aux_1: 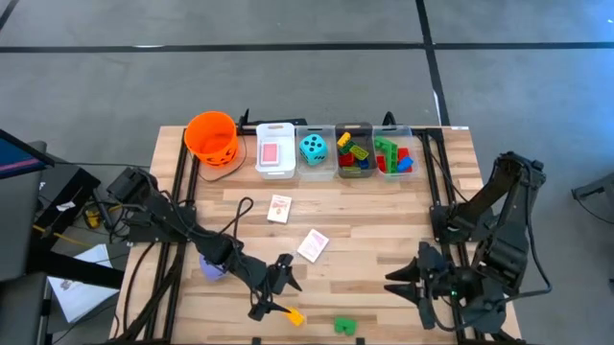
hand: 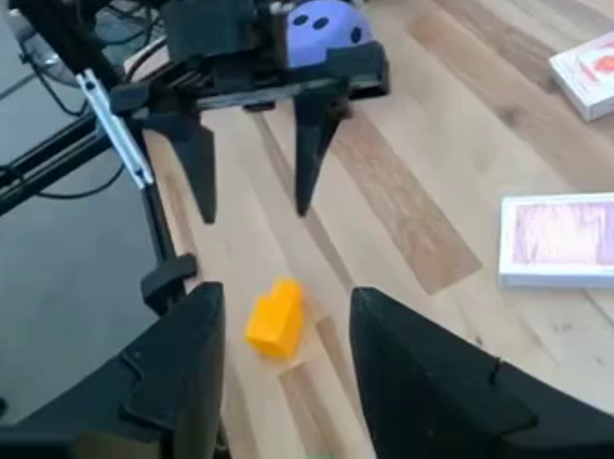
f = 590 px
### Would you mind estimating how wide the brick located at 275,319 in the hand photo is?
4.2 cm.

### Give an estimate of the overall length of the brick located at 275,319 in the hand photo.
6.5 cm.

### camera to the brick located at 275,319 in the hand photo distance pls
45.6 cm.

